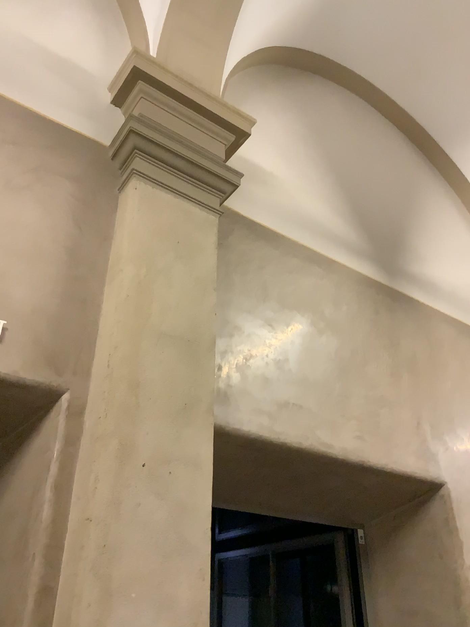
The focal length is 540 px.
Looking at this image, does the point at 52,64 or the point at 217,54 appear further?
the point at 217,54

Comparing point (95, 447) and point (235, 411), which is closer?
point (95, 447)

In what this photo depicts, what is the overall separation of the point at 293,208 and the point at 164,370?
1956 millimetres

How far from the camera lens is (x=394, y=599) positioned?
3438 mm

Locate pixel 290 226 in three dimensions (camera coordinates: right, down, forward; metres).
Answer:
(0.39, -0.61, 3.78)

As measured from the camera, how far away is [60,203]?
268 cm

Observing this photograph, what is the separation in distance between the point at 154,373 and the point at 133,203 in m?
0.93

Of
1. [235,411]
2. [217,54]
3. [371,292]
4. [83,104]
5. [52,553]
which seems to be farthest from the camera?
[371,292]

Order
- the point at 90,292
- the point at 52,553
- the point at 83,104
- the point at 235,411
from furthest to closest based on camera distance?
the point at 83,104, the point at 235,411, the point at 90,292, the point at 52,553

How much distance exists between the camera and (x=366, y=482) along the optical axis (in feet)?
10.9

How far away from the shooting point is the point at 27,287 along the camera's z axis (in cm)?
236

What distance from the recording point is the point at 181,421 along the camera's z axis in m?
2.35

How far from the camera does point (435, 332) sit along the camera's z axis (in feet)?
14.1

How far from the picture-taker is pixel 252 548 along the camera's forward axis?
171 inches

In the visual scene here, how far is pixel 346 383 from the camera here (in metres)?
3.40

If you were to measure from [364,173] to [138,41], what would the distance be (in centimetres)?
223

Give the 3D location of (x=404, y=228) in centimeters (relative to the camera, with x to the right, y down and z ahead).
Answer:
(152, -76, 484)

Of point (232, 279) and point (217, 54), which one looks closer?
point (232, 279)

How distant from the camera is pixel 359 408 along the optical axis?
3.36 meters

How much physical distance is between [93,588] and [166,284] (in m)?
1.34

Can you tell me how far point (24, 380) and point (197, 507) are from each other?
866 millimetres

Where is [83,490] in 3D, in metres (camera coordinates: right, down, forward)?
(-0.58, 0.67, 2.06)

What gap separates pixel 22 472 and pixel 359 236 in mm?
3046
